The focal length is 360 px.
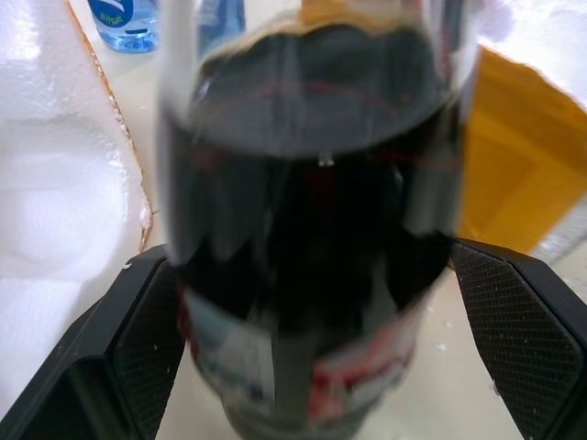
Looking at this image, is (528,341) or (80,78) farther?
(80,78)

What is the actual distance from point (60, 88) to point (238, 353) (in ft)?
0.392

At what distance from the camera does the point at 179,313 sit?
77 millimetres

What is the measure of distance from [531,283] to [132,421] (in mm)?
76

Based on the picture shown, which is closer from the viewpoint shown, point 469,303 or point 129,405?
point 129,405

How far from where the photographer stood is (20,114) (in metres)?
0.125

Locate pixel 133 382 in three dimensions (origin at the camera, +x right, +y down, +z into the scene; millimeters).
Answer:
(-27, 28, 62)

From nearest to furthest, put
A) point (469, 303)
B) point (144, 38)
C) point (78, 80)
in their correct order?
point (469, 303) < point (78, 80) < point (144, 38)

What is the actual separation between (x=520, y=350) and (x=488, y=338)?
0.011 metres

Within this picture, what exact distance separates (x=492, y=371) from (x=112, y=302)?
0.255 feet

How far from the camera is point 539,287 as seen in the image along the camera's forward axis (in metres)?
0.066

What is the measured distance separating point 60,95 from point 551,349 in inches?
6.20

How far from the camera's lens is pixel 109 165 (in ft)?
0.497

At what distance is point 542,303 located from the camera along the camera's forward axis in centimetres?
6.4

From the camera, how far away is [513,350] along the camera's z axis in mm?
70

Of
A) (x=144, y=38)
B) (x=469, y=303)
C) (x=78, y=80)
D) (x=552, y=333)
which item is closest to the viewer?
(x=552, y=333)

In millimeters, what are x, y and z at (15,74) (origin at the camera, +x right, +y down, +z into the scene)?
(-88, -47, 115)

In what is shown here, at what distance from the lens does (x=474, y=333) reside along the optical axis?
8.5cm

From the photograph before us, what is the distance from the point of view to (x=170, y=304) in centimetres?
7.4

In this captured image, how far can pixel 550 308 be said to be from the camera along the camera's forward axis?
6.2 centimetres

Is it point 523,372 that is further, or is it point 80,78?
point 80,78

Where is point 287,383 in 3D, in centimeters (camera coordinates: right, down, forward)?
(-0.1, 2.8, 6.3)

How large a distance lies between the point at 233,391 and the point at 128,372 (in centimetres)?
2.0
